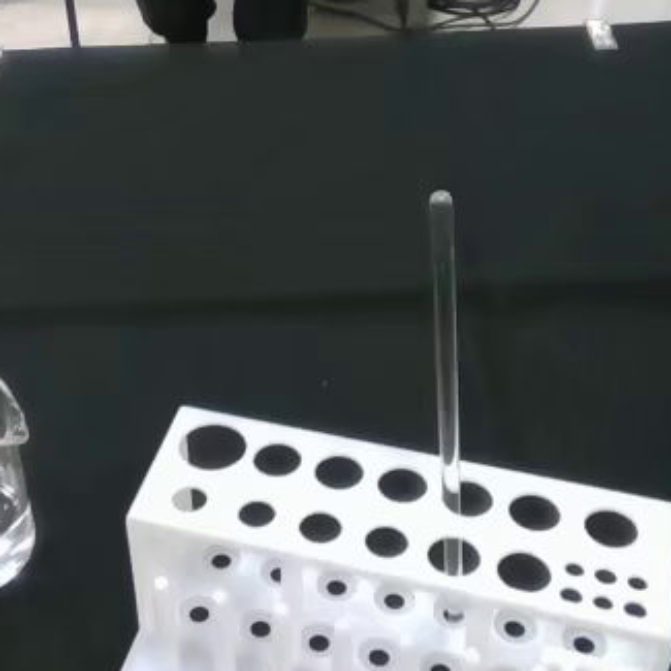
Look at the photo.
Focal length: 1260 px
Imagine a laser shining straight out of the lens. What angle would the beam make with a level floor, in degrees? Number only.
42
